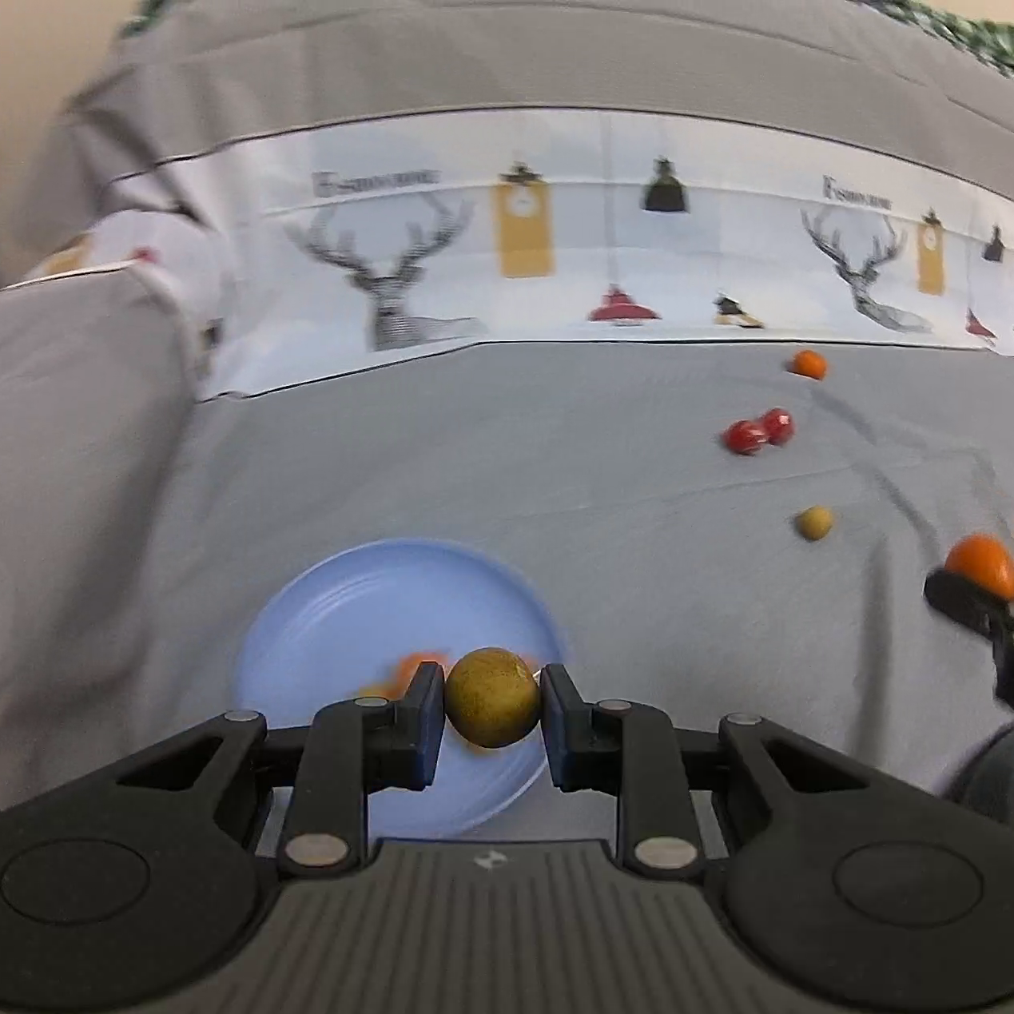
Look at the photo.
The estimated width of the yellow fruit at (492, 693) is 2 cm.
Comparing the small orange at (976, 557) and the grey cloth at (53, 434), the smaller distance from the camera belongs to the small orange.
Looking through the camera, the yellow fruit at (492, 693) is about 13 cm away.
